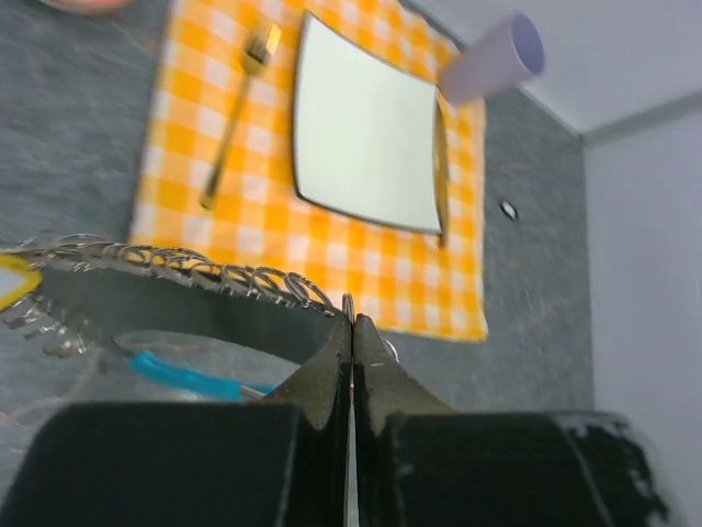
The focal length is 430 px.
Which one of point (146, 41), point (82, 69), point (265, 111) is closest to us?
point (82, 69)

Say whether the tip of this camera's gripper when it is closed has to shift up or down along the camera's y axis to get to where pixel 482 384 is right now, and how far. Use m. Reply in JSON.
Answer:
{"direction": "down", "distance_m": 0.150}

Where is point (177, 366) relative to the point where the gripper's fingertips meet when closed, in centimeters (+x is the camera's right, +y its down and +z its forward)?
(-14.9, 6.6, 20.9)

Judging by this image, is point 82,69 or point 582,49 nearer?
point 82,69

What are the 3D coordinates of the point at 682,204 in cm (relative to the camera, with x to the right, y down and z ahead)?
(61.2, -11.3, 79.9)

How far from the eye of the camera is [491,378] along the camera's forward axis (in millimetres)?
619

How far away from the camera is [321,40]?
474mm

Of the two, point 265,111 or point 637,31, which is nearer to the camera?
point 265,111

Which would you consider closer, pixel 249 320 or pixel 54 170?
pixel 249 320

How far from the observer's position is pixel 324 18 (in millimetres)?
502

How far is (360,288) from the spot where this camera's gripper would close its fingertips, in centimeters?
33.3

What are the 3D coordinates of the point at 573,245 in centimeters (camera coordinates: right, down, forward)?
(41.9, -3.8, 83.1)

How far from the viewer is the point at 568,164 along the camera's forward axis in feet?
2.84

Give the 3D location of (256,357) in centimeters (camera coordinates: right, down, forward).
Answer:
(-9.5, 8.7, 40.4)

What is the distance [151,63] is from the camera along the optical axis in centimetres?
37.7

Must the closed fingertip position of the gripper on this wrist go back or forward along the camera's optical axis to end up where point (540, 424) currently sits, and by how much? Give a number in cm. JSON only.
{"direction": "back", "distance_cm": 11.7}

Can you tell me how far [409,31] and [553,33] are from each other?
0.27m

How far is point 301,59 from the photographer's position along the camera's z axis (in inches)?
17.89

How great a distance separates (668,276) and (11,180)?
3.163 ft

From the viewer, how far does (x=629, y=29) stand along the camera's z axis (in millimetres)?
673

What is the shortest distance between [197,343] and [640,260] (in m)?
0.84

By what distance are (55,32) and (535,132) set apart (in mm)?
736

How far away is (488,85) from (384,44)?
15.1cm

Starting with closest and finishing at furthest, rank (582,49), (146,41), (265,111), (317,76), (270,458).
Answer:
(270,458), (146,41), (265,111), (317,76), (582,49)

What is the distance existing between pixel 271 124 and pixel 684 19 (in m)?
0.66

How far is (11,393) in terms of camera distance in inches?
11.48

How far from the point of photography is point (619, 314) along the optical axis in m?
0.84
